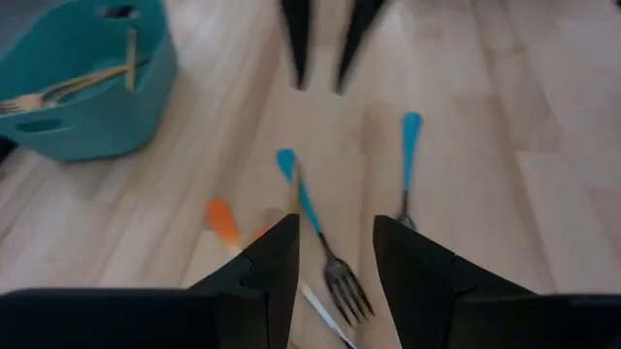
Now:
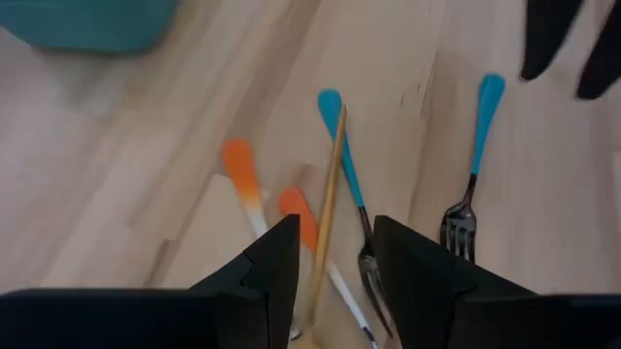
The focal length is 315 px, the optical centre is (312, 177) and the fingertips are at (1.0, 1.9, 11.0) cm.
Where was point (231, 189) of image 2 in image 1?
[216, 239]
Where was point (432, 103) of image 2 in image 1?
[367, 142]
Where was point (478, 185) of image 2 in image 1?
[412, 197]
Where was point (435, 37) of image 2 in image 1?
[363, 94]
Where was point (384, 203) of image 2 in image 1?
[338, 227]
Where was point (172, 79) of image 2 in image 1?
[163, 164]
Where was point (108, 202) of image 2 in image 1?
[119, 265]
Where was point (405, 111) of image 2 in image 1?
[346, 153]
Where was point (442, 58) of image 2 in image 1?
[371, 108]
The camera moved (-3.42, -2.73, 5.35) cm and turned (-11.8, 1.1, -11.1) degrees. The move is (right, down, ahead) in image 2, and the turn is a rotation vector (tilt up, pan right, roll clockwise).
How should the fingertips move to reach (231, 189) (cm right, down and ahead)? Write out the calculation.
Match in image 1: (216, 239)
Lens distortion: small
With the camera's turn undone = (216, 239) rotated by (11.8, -1.1, 11.1) degrees = (207, 154)
Shift in y = 154 − 189 = -35 px
Pixels from centre = 154 − 177 = -23 px
Depth = (focal length × move down − pixels from centre × move ahead) ÷ shift = (315 × (-2.73) − (-23) × 5.35) ÷ (-35) = (-859.95 − (-123.05)) ÷ (-35) = -736.9 ÷ (-35) = 21.1 cm
Right of the camera = (x − centre x) × depth ÷ focal length = (231 − 312) × 21.1 ÷ 315 = -5.4 cm
Down from the camera = (y − centre y) × depth ÷ focal length = (189 − 177) × 21.1 ÷ 315 = 0.8 cm
From the fingertips = (right, down, depth) − fingertips = (-5.4, 0.8, 21.1) − (1.0, 1.9, 11.0) = (-6.4, -1.1, 10.1) cm
Between the fingers? no
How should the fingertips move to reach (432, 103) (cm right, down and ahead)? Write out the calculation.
Match in image 1: (367, 142)
Lens distortion: small
With the camera's turn undone = (367, 142) rotated by (11.8, -1.1, 11.1) degrees = (375, 86)
Shift in x = 375 − 432 = -57 px
Pixels from centre = 375 − 312 = 63 px
Depth = (focal length × move right − pixels from centre × move ahead) ÷ shift = (315 × (-3.42) − 63 × 5.35) ÷ (-57) = (-1077.3 − 337.05) ÷ (-57) = -1414.35 ÷ (-57) = 24.8 cm
Right of the camera = (x − centre x) × depth ÷ focal length = (432 − 312) × 24.8 ÷ 315 = 9.4 cm
Down from the camera = (y − centre y) × depth ÷ focal length = (103 − 177) × 24.8 ÷ 315 = -5.8 cm
From the fingertips = (right, down, depth) − fingertips = (9.4, -5.8, 24.8) − (1.0, 1.9, 11.0) = (8.4, -7.7, 13.8) cm
Between the fingers? no
